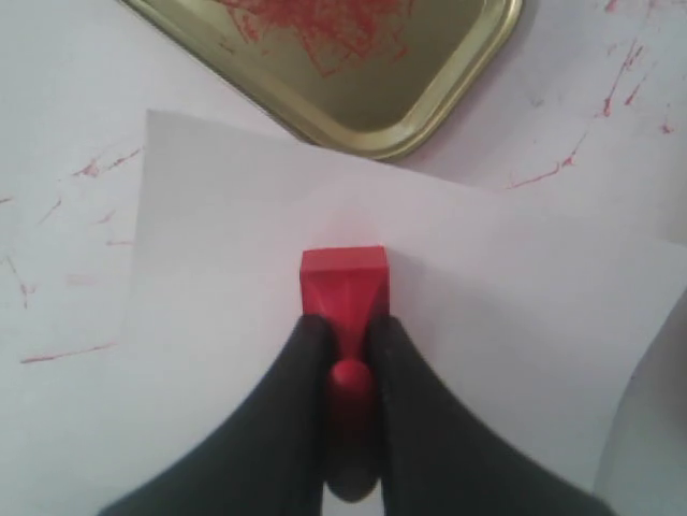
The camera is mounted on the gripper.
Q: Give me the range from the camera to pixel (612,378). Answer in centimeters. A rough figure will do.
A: 18 centimeters.
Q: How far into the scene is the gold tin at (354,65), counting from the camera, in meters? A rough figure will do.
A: 0.17 meters.
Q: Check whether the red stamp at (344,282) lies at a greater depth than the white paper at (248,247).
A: No.
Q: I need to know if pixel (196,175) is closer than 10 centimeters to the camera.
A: No.
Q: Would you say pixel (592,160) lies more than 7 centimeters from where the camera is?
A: Yes.
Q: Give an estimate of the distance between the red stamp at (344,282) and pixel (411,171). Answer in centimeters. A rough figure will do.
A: 7 centimeters.
